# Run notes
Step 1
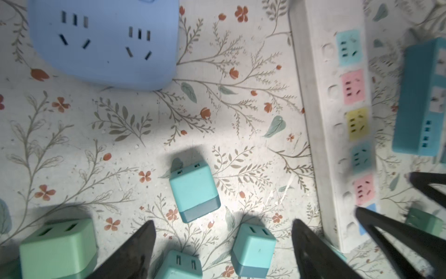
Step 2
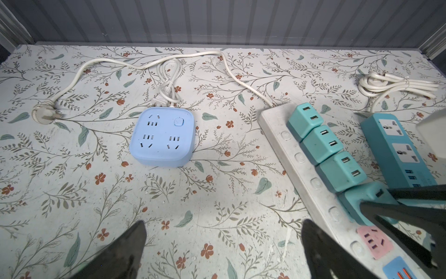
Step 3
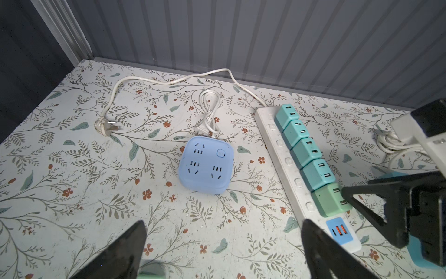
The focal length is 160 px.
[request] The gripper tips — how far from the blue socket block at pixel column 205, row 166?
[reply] Around 0.198 m
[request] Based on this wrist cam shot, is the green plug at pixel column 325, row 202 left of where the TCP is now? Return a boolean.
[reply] False
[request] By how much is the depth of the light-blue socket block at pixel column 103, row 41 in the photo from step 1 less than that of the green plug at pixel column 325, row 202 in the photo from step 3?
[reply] 0.140 m
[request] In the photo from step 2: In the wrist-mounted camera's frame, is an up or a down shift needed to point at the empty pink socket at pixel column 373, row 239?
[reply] Down
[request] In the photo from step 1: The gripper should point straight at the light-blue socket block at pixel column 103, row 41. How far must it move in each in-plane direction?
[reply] 0.089 m to the left; 0.097 m up
